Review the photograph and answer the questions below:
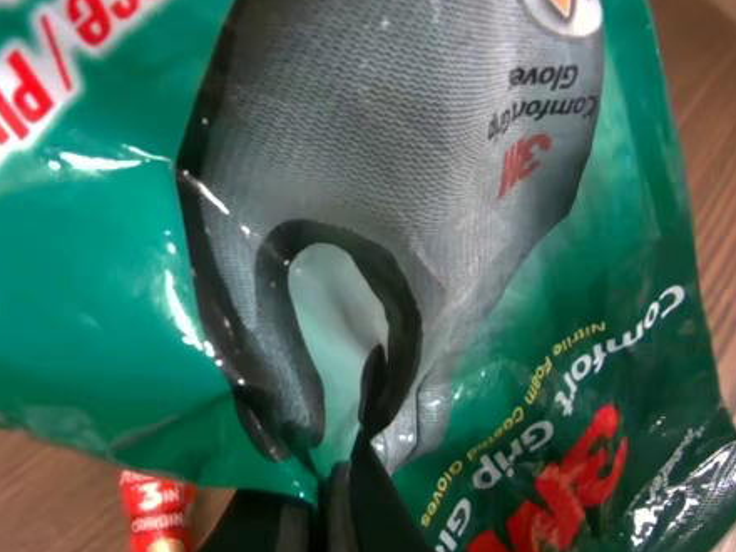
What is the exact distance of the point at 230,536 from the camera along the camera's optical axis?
2.34 inches

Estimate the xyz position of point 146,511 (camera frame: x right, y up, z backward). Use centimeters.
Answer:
(-7.9, -8.4, -18.6)

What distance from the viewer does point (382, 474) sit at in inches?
3.04

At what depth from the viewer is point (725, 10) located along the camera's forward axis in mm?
510

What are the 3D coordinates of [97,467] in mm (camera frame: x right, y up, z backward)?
(-106, -75, -204)

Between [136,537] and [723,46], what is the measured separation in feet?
1.887

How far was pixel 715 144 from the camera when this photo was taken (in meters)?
0.428

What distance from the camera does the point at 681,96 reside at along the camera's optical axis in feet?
1.448

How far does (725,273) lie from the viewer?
14.51 inches

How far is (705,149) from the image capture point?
0.421 m

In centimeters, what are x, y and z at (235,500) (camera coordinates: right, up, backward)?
(-1.7, -2.9, -6.8)

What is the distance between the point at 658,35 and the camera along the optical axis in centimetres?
46.8

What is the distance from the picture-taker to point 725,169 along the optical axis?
0.418 meters
